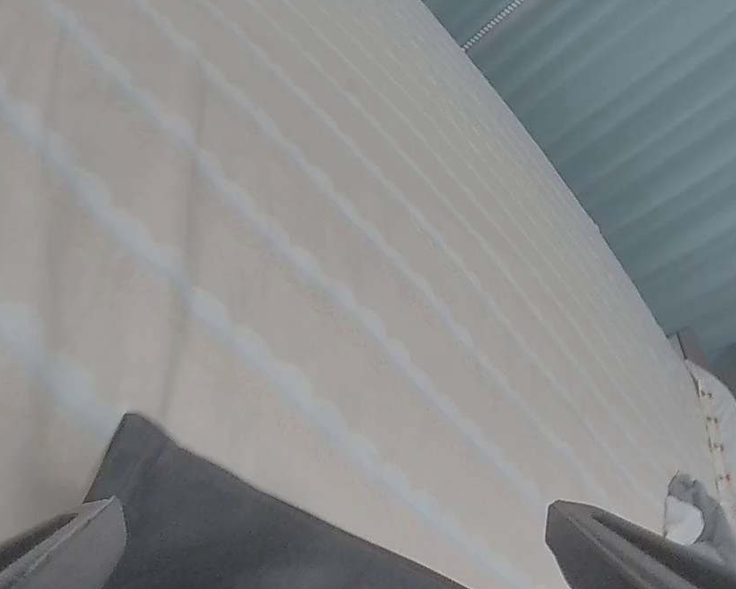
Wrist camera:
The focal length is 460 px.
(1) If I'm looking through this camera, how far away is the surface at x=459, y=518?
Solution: 11.1 in
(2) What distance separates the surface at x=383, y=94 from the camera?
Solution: 20.5 in
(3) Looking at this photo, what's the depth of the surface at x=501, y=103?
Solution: 39.9 in
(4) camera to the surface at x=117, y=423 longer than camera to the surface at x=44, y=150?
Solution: no
